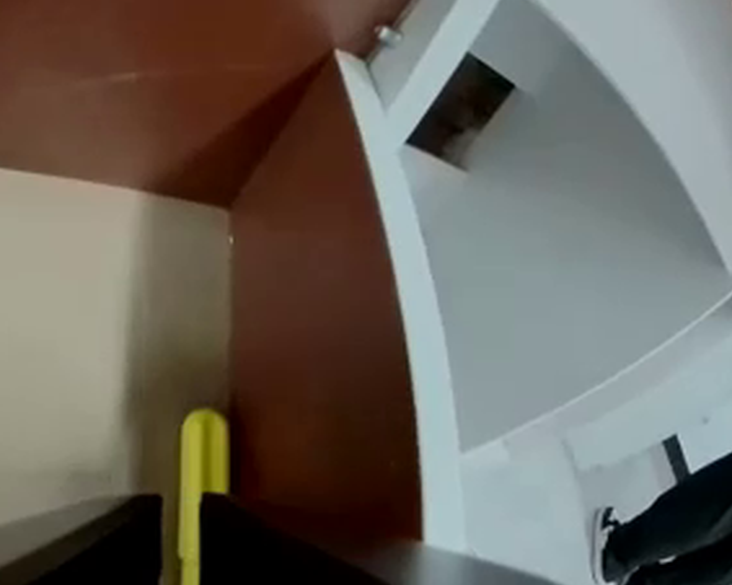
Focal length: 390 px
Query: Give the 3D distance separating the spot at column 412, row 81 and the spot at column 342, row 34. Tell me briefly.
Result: 2.7 cm or so.
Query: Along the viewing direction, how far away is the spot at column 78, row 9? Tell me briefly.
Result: 7.9 cm.
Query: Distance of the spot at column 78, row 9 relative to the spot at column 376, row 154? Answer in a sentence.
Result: It's about 9.7 cm.
